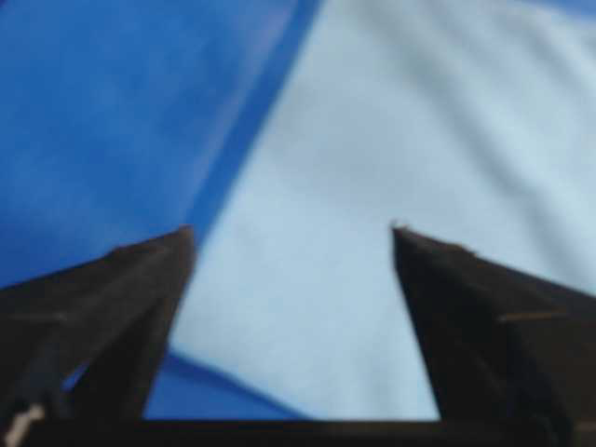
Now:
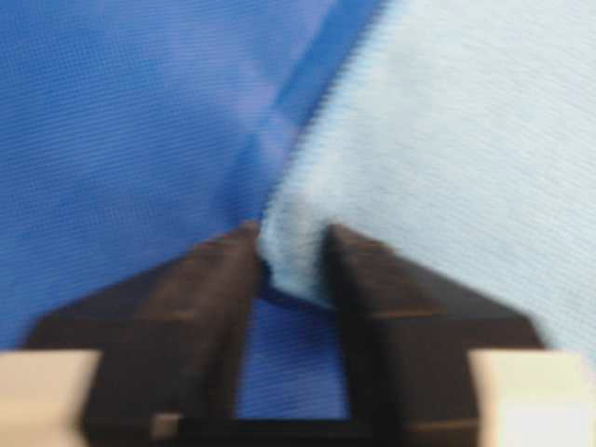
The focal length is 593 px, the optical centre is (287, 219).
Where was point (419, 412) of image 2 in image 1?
on the gripper
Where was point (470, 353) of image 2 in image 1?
moved
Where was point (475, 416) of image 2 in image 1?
on the gripper
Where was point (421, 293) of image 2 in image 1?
on the gripper
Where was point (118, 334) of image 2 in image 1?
on the gripper
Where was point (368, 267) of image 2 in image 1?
on the gripper
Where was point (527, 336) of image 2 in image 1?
on the gripper
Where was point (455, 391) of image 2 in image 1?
on the gripper
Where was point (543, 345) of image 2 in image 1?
on the gripper
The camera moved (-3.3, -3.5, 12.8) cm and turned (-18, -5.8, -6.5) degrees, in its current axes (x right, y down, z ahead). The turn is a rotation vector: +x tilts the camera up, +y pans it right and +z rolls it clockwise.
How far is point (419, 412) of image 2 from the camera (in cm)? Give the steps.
Same point in image 1: it moves with the camera, so can't triangulate
Depth by eye ≈ 8.8 cm
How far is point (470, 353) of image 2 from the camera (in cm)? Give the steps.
Same point in image 1: it moved, so can't triangulate
Depth by eye ≈ 8.8 cm
